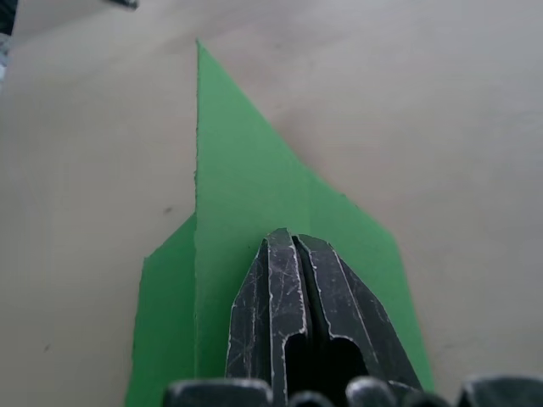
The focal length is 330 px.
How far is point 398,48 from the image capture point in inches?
6.34

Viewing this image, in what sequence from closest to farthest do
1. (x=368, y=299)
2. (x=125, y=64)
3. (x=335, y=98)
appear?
1. (x=368, y=299)
2. (x=335, y=98)
3. (x=125, y=64)

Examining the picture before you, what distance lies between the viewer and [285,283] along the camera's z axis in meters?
0.07

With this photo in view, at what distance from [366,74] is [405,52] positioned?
0.072ft

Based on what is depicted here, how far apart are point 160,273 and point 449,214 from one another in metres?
0.11

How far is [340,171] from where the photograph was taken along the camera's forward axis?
0.444 ft

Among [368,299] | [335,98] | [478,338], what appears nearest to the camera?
[368,299]

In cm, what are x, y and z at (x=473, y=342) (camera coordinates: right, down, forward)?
(6.0, 4.2, 9.8)

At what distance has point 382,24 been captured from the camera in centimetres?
17.1

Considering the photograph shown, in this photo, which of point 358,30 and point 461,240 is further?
point 358,30

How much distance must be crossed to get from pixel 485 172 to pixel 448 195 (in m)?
0.02

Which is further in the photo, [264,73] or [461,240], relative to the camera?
[264,73]

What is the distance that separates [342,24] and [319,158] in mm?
88

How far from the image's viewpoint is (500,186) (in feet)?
0.39

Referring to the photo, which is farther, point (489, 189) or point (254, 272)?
point (489, 189)

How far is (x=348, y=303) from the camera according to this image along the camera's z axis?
63 millimetres

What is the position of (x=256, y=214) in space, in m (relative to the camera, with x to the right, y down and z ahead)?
(-0.005, 0.004, 0.105)

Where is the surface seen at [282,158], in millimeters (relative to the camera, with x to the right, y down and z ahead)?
(4, -16, 127)

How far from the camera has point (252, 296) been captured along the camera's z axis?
0.07 m

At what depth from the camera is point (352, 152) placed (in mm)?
139

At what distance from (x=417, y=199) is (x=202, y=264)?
8.2 centimetres

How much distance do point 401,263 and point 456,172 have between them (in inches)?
1.66

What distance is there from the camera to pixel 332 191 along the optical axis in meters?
0.13
